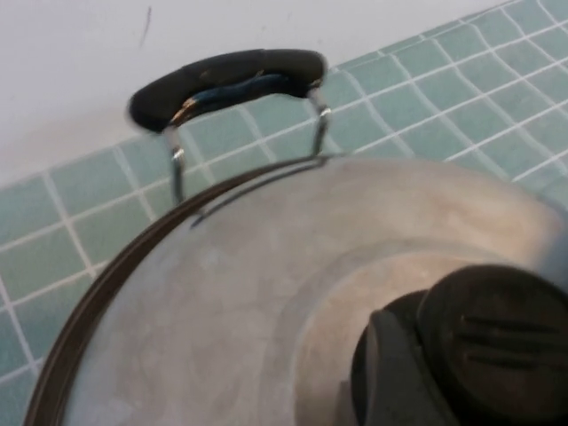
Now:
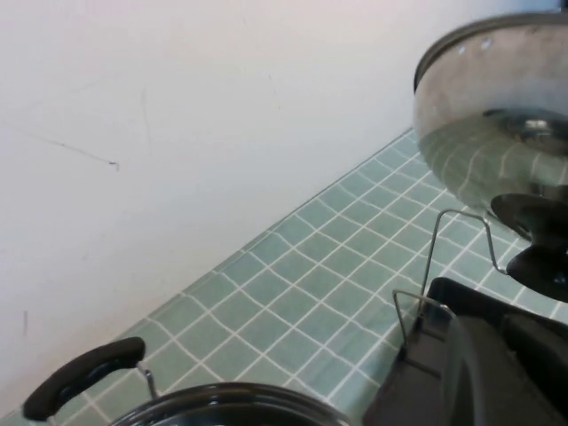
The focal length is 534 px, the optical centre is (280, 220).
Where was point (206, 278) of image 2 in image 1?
[369, 57]
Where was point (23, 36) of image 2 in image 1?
out of view
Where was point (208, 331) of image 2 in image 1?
[365, 118]
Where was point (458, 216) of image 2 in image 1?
out of view
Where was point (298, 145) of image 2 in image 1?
out of view
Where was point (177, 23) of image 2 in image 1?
out of view
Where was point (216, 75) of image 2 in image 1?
out of view
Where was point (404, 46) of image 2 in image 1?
out of view
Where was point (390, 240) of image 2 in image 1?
out of view
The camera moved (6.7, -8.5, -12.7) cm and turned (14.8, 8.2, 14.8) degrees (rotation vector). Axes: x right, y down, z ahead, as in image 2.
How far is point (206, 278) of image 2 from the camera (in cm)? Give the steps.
Match in image 1: (369, 57)
Lens distortion: small
Corrected for the turn = (369, 57) rotated by (-14.8, -8.2, -14.8) degrees = (265, 193)
Shift in y = 193 - 278 = -85 px
Pixels from centre = 193 - 220 = -27 px
Depth = (focal length * move down - pixels from centre * move ahead) / shift = (534 * (-8.5) - (-27) * (-12.7)) / (-85) = (-4539 - 342.9) / (-85) = -4881.9 / (-85) = 57.4 cm
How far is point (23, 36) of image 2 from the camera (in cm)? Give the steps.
Match in image 1: out of view, so can't triangulate
Depth: about 33.0 cm
